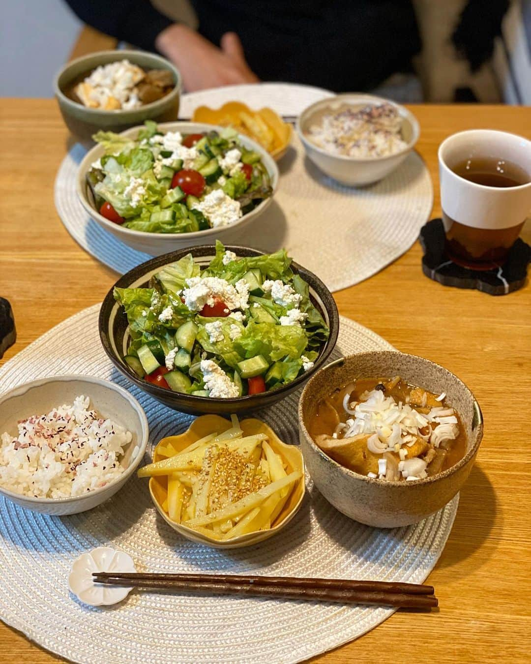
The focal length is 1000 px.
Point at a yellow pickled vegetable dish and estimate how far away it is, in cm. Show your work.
Location: (224, 477)
Edge pixels: (139, 476), (301, 477)
Size in the image = √((301 − 139)² + (477 − 476)²) = 162 px
Real size ≈ 11.3 cm
Distance = focal length × real size ÷ size in the image = 1000 × 11.3 ÷ 162 = 69.8 cm
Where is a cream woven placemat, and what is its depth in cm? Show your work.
Location: (297, 205)
Edge pixels: (55, 189), (429, 210)
Size in the image = √((429 − 55)² + (210 − 189)²) = 375 px
Real size ≈ 37.8 cm
Distance = focal length × real size ÷ size in the image = 1000 × 37.8 ÷ 375 = 100.8 cm
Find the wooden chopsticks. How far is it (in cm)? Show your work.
Location: (280, 588)
Edge pixels: (92, 574), (434, 598)
Size in the image = √((434 − 92)² + (598 − 574)²) = 343 px
Real size ≈ 23.0 cm
Distance = focal length × real size ÷ size in the image = 1000 × 23.0 ÷ 343 = 67.1 cm
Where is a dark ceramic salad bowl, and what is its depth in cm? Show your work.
Location: (191, 401)
Edge pixels: (99, 327), (334, 343)
Size in the image = √((334 − 99)² + (343 − 327)²) = 236 px
Real size ≈ 18.1 cm
Distance = focal length × real size ÷ size in the image = 1000 × 18.1 ÷ 236 = 76.7 cm
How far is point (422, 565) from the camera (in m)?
0.685
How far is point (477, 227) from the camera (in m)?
0.881
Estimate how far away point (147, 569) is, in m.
0.687
